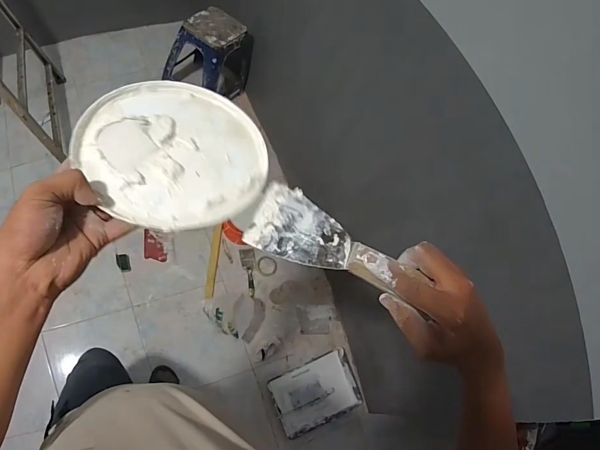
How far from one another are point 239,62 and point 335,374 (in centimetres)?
148.1

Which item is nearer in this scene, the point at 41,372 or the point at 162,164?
the point at 162,164

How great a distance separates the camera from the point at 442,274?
34.0 centimetres

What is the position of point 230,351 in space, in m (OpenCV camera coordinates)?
(-0.257, 0.491, 1.471)

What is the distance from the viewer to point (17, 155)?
4.813ft

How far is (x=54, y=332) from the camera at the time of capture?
1.275 m

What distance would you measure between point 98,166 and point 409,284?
288 millimetres

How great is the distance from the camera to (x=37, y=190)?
24.9 centimetres

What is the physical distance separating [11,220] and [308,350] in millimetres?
1520

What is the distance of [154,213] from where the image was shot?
309mm

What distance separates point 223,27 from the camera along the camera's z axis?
154.8 cm

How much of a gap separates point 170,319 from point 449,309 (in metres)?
1.381

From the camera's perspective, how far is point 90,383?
689mm

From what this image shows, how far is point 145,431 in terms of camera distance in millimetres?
318

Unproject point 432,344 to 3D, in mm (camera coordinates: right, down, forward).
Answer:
(129, 105, 343)

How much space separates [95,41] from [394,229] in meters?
1.774

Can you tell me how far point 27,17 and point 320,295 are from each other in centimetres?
198.4

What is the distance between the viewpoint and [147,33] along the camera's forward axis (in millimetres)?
1853

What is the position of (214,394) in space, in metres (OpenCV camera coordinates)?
(-0.297, 0.640, 1.376)
